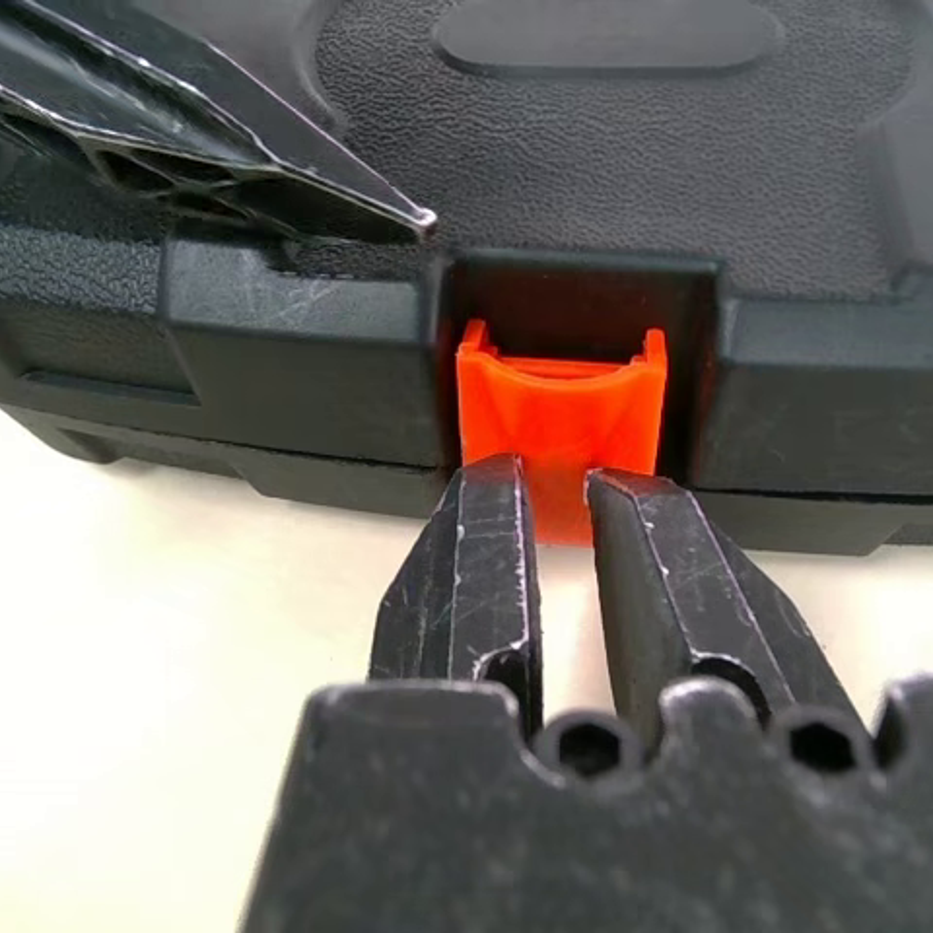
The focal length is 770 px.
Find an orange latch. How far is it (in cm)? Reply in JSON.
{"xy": [556, 399], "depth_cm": 9.9}
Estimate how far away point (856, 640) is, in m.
0.128
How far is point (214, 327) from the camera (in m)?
0.100
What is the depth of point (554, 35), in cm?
12.5
